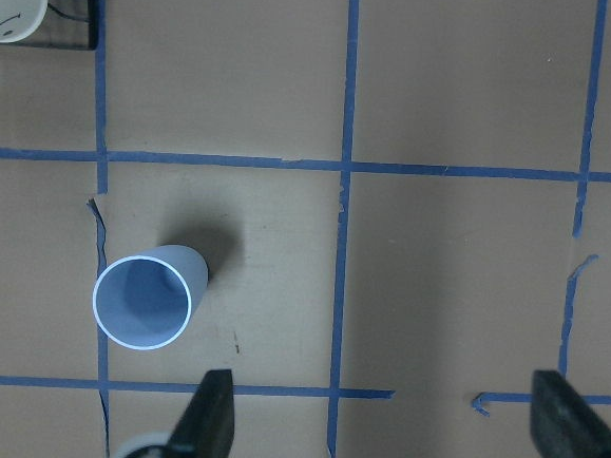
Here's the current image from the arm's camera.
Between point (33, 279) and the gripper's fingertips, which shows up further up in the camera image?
point (33, 279)

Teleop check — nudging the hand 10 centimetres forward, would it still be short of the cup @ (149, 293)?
yes

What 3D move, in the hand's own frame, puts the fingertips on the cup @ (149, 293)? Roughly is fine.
20 centimetres to the left, 6 centimetres down, 30 centimetres forward

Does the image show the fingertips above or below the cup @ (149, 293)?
below

